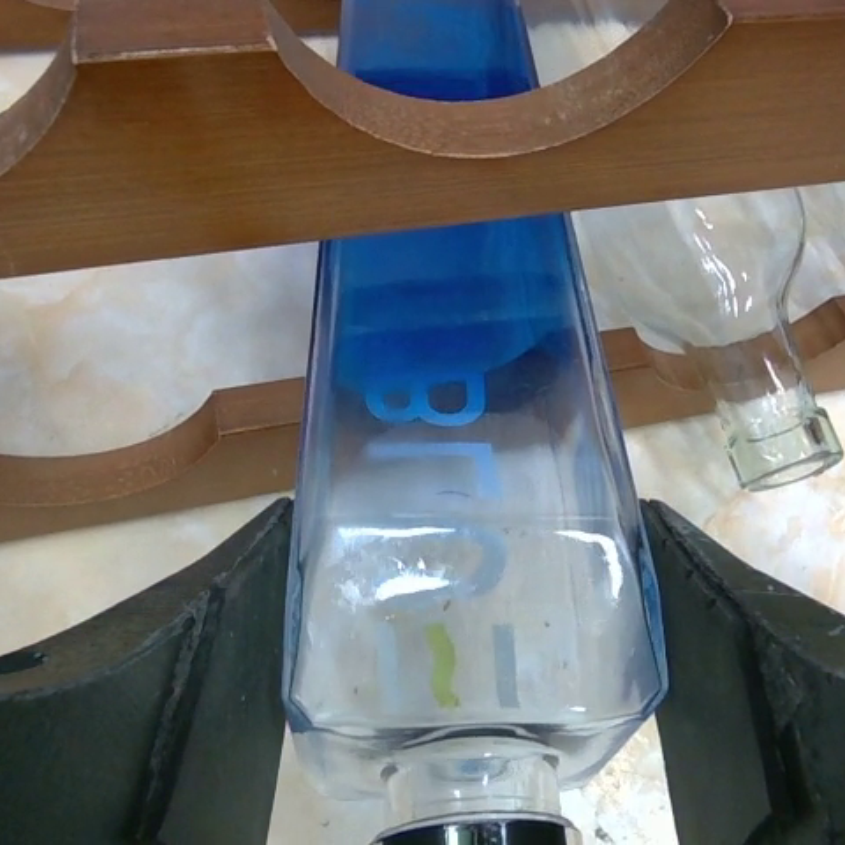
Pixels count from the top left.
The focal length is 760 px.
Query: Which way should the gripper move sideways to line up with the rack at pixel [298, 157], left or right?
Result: Left.
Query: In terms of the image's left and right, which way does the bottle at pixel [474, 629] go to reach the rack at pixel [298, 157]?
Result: Left.
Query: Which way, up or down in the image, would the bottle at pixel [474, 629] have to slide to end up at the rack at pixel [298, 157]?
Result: Up.
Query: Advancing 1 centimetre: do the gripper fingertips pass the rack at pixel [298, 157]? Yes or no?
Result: No.
